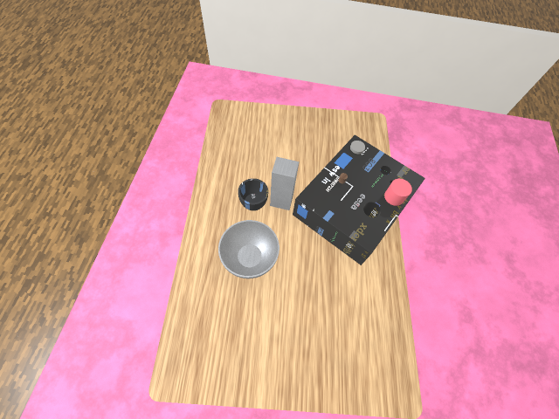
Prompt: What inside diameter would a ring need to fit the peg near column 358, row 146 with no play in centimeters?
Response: 2.8 cm

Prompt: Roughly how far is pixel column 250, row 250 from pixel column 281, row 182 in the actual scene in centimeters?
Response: 13.7 cm

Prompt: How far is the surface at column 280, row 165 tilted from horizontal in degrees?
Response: 0°

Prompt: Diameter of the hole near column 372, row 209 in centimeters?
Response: 3.1 cm

